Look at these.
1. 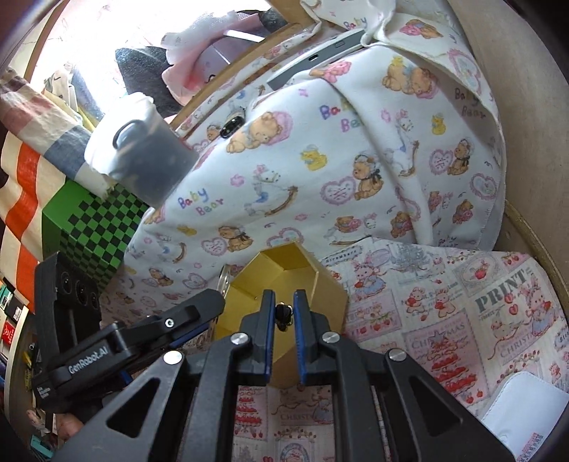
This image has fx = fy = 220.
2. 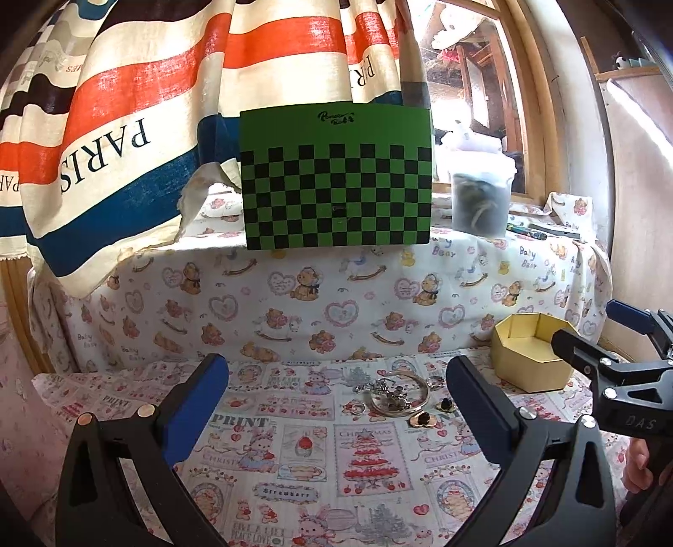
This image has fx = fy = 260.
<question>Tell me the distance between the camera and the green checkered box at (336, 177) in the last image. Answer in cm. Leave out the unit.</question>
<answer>20.6</answer>
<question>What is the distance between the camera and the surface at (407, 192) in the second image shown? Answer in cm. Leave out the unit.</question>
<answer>21.3</answer>
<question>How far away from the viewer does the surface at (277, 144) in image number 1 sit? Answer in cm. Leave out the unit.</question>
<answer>13.3</answer>
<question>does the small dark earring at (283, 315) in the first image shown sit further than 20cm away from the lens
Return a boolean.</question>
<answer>False</answer>
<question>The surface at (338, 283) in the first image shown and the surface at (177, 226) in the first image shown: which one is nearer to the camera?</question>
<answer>surface at (338, 283) in the first image shown</answer>
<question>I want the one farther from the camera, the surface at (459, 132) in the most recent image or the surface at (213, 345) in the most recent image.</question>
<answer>surface at (459, 132) in the most recent image</answer>
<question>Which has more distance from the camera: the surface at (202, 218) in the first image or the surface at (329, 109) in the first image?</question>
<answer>surface at (202, 218) in the first image</answer>
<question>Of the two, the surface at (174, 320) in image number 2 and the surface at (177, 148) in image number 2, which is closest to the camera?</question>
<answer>surface at (177, 148) in image number 2</answer>
